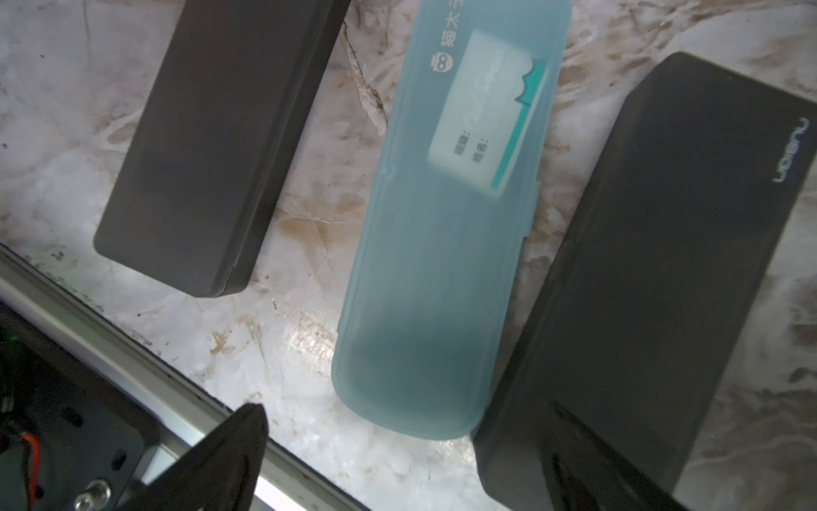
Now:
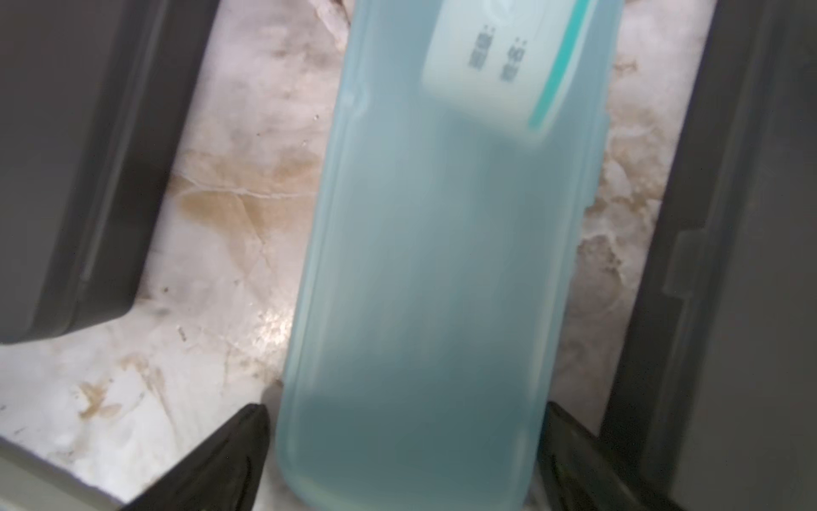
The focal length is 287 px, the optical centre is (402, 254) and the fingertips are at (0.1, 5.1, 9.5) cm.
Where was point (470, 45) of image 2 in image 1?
[455, 142]
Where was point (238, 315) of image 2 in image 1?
[309, 295]
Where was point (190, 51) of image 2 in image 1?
[294, 136]
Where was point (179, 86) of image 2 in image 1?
[287, 158]
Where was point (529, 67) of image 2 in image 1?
[489, 154]
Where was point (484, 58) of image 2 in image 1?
[463, 149]
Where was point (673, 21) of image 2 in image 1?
[594, 119]
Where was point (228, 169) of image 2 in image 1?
[309, 205]
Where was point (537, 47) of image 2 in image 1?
[494, 144]
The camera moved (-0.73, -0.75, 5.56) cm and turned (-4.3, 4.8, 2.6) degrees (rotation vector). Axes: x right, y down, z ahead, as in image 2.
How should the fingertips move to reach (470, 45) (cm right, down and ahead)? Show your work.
Match in image 1: (455, 142)
Lens distortion: small
Without the rotation = (455, 142) rotated by (4.3, -4.8, -2.6) degrees = (426, 116)
Disparity in y = 116 - 45 = 71 px
Pixels from centre = 116 - 254 = -138 px
Depth = (focal length * move down - pixels from centre * move ahead) / disparity = (287 * (-0.75) - (-138) * 5.56) / 71 = (-215.25 - (-767.28)) / 71 = 552.03 / 71 = 7.8 cm
Right of the camera ≈ 1.9 cm
Down from the camera ≈ -5.3 cm
Offset = (right, down, depth) - fingertips = (1.9, -5.3, 7.8) - (0.1, 5.1, 9.5) = (1.8, -10.4, -1.7) cm
Would the fingertips close on that exact spot? no
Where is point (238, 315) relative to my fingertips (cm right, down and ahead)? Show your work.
Match in image 1: (309, 295)
Lens distortion: small
Without the rotation = (309, 295) rotated by (4.3, -4.8, -2.6) degrees = (284, 279)
Disparity in x = 284 - 238 = 46 px
Pixels from centre = 284 - 402 = -118 px
Depth = (focal length * move right - pixels from centre * move ahead) / disparity = (287 * (-0.73) - (-118) * 5.56) / 46 = (-209.51 - (-656.08)) / 46 = 446.57 / 46 = 9.7 cm
Right of the camera ≈ -5.6 cm
Down from the camera ≈ 1.9 cm
Offset = (right, down, depth) - fingertips = (-5.6, 1.9, 9.7) - (0.1, 5.1, 9.5) = (-5.7, -3.2, 0.2) cm
Would the fingertips close on that exact spot? no
